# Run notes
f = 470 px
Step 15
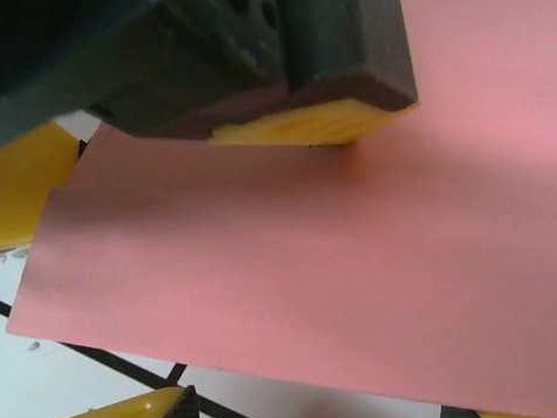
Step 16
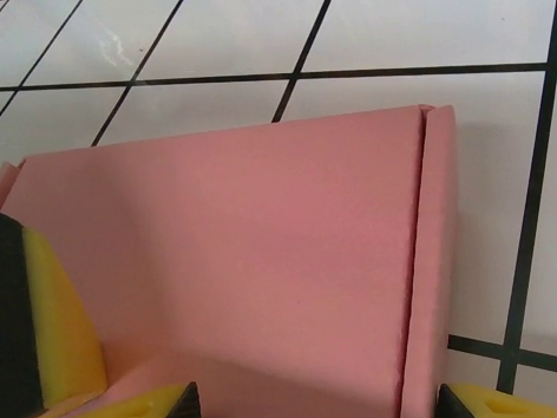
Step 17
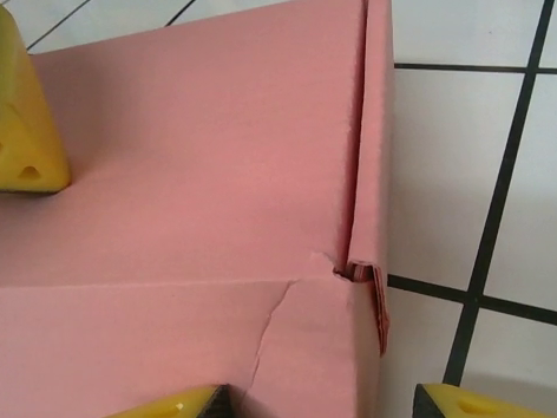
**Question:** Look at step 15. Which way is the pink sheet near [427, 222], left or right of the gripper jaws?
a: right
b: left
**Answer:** a

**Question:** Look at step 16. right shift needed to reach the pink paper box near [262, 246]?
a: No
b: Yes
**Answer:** a

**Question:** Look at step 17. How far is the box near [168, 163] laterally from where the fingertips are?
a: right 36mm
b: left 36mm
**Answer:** b

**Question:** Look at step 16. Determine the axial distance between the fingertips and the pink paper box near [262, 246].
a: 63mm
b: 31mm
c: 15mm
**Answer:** b

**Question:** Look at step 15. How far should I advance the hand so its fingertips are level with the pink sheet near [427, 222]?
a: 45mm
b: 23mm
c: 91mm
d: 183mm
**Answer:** b

